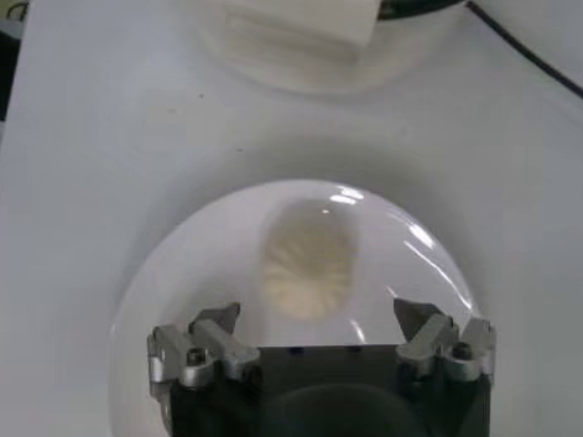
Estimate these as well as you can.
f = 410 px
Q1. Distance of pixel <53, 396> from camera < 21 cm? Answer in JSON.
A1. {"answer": false}

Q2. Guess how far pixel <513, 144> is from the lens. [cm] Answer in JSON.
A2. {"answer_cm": 39}

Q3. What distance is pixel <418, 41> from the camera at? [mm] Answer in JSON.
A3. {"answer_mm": 394}

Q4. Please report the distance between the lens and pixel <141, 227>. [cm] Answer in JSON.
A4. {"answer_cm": 36}

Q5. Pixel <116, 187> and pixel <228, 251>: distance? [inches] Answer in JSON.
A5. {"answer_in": 4}

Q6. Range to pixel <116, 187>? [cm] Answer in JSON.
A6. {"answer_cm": 36}

